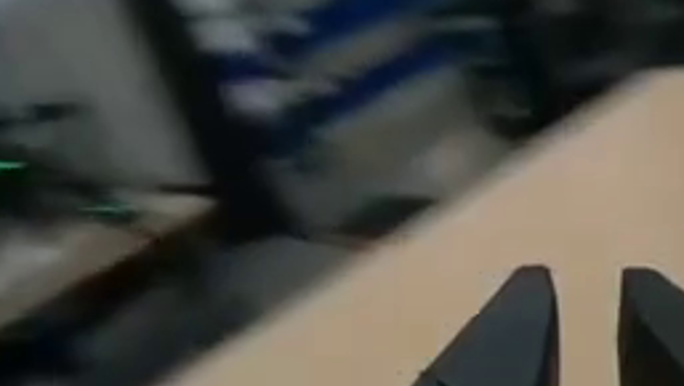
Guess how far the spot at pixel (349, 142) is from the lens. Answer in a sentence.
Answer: The range from the camera to the spot at pixel (349, 142) is 14.2 feet.
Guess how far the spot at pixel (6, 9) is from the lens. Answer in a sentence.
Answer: The range from the camera to the spot at pixel (6, 9) is 13.0 feet.
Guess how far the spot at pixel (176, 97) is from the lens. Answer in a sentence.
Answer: The range from the camera to the spot at pixel (176, 97) is 13.3 feet.
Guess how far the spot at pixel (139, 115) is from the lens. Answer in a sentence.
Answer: The range from the camera to the spot at pixel (139, 115) is 13.2 feet.
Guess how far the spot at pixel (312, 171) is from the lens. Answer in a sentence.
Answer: The range from the camera to the spot at pixel (312, 171) is 14.1 feet.
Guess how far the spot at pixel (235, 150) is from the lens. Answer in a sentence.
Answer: The range from the camera to the spot at pixel (235, 150) is 13.5 feet.
